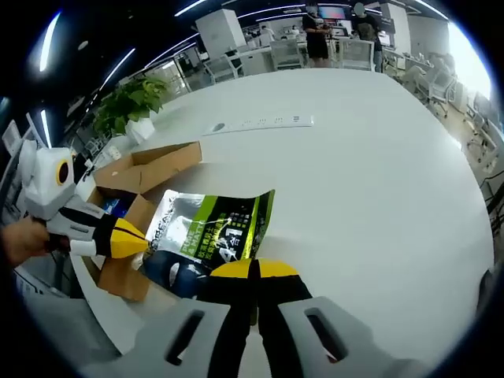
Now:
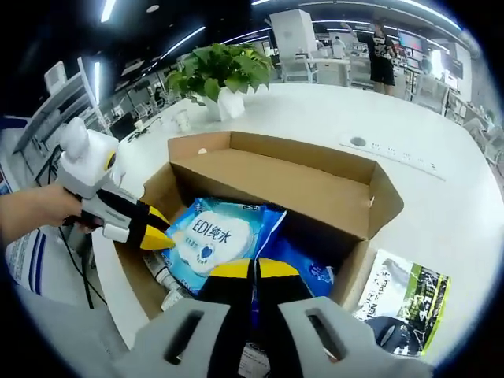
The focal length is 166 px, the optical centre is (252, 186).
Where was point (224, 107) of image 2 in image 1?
[137, 133]
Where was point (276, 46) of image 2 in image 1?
[205, 50]
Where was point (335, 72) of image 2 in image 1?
[259, 61]
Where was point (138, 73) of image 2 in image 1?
[82, 110]
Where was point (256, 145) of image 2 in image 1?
[143, 158]
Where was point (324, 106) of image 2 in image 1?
[211, 105]
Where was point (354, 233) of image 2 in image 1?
[136, 192]
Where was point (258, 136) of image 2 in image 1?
[142, 152]
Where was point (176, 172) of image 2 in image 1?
[101, 192]
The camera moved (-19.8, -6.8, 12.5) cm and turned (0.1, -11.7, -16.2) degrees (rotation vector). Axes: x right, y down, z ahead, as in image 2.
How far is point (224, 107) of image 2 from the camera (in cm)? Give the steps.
In image 1: (137, 133)
Lens distortion: too large to triangulate
Estimated depth: about 53.7 cm
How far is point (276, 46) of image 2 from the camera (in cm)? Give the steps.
In image 1: (205, 50)
Lens distortion: too large to triangulate
Estimated depth: about 383.5 cm
